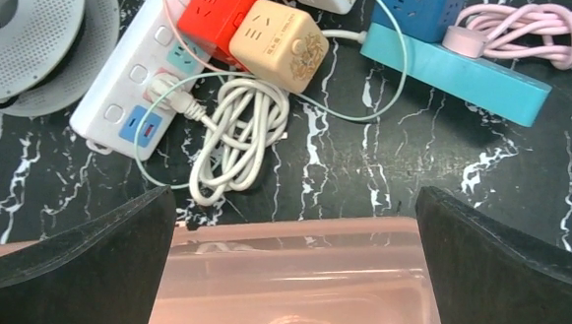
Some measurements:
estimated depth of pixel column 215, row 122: 412 millimetres
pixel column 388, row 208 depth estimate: 405 millimetres
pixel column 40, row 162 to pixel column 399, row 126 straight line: 383 millimetres
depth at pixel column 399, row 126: 413 millimetres
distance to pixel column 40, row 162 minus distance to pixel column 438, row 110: 62 millimetres
